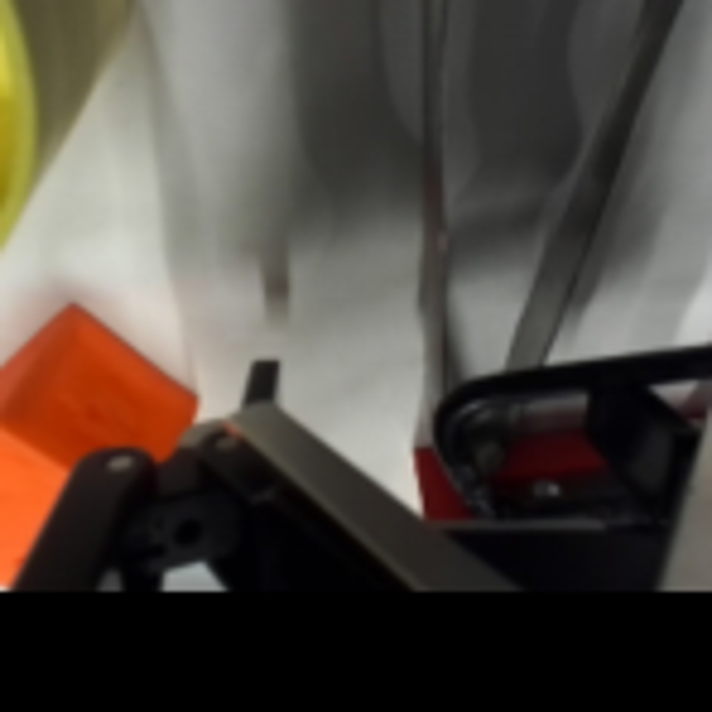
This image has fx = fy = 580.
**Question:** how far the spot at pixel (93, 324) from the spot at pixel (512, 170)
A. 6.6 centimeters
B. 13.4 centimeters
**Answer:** B

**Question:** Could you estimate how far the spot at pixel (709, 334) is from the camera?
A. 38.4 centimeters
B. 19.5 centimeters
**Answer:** B

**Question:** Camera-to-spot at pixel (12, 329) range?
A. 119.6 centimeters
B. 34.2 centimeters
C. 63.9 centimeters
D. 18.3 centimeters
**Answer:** D

